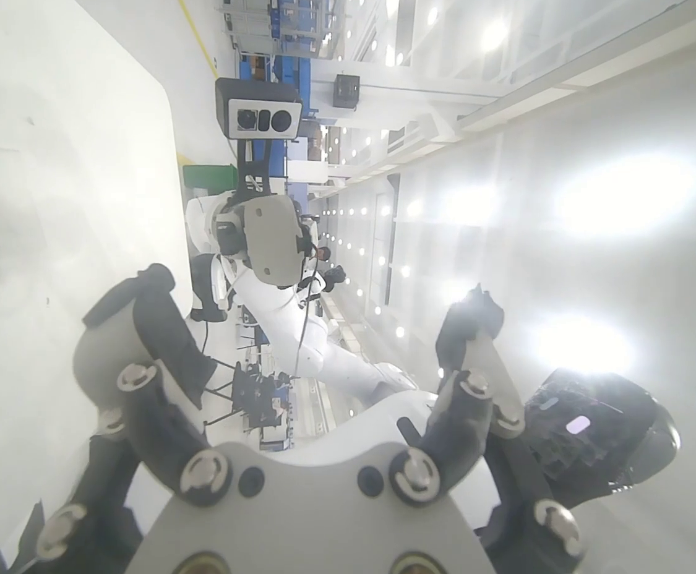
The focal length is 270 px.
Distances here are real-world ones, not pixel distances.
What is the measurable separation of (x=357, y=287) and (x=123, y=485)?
295.77 inches

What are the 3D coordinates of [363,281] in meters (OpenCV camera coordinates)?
(0.342, -0.156, 7.336)

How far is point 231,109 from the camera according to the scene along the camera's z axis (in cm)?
21.1

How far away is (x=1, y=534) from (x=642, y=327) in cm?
320.7

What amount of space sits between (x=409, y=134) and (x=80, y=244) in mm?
5495

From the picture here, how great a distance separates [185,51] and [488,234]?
150.89 inches

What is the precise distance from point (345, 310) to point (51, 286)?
7527 mm

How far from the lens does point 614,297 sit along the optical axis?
2473 millimetres

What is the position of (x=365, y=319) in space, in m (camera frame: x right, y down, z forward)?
(0.402, 0.847, 7.291)

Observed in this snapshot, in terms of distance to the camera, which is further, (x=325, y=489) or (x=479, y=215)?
(x=479, y=215)

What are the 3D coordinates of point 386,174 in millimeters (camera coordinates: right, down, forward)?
(819, -2538, 6351)

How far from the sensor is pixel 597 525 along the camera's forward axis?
9.340 ft

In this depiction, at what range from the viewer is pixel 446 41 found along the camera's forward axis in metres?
4.531

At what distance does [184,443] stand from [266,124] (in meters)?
0.248

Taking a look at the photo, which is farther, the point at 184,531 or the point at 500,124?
the point at 500,124

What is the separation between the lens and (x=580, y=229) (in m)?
2.699

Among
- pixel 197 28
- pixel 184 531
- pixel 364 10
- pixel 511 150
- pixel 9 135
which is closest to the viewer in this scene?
pixel 184 531

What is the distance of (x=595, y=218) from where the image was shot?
8.219 feet

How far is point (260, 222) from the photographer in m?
0.216

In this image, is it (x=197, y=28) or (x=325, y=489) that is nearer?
(x=325, y=489)

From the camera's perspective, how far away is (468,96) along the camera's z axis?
4.100 m

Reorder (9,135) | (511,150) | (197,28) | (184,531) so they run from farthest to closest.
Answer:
(511,150), (197,28), (9,135), (184,531)

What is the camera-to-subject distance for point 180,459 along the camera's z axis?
0.211ft
